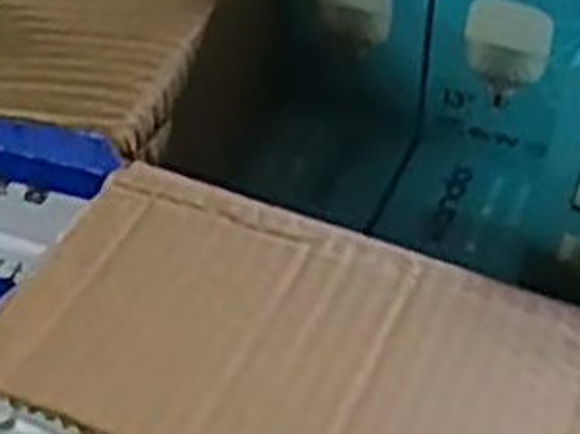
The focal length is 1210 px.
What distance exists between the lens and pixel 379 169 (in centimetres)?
59.1

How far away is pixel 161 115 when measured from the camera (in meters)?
0.473

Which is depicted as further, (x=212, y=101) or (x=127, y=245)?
(x=212, y=101)

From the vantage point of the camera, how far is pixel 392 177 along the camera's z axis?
0.587 m

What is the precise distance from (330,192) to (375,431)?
230mm

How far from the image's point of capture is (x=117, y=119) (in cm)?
46.0

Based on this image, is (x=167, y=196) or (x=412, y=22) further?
(x=412, y=22)

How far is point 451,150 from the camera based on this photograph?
1.948 ft

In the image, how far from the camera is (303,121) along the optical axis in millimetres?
604

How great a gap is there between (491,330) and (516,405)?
0.030 metres

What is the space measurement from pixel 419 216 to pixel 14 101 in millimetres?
199

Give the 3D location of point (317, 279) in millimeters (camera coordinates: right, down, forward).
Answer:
(9, 21, 411)

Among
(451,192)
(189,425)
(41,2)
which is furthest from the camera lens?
(451,192)

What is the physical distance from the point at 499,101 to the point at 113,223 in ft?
0.722

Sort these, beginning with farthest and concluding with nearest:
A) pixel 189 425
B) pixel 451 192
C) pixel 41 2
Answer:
pixel 451 192, pixel 41 2, pixel 189 425

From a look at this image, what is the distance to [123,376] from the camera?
372 millimetres

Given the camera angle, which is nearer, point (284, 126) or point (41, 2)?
point (41, 2)

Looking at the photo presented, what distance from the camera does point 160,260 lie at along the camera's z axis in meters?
0.413

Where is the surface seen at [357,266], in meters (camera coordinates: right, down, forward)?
(0.023, 0.017, 0.417)

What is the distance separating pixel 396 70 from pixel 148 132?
0.521ft

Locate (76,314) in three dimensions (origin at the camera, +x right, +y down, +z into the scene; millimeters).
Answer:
(-70, 32, 394)

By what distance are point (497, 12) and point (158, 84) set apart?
15.7 centimetres

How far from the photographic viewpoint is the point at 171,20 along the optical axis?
0.511 m
